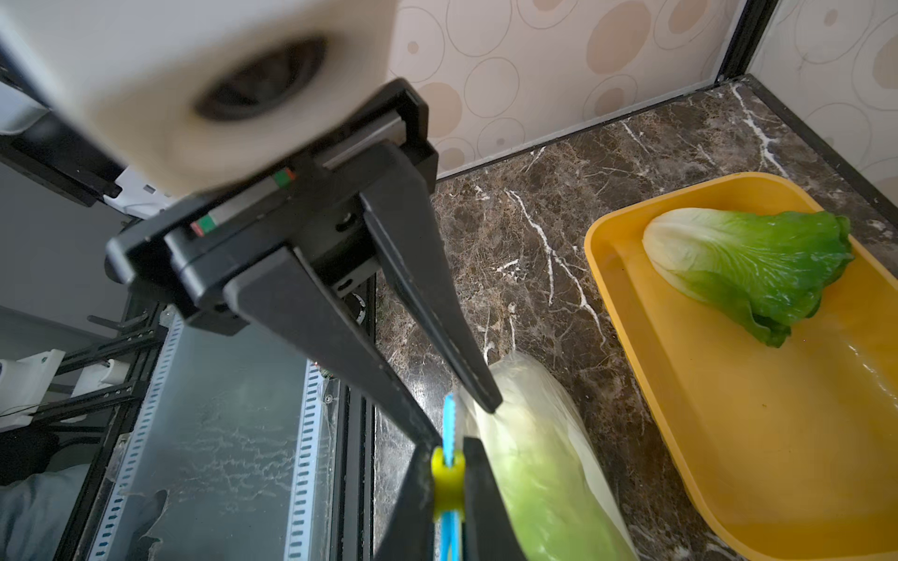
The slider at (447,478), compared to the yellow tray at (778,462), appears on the left side in the image.
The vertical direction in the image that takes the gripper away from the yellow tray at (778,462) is up.
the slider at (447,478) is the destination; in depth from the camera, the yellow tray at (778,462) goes closer
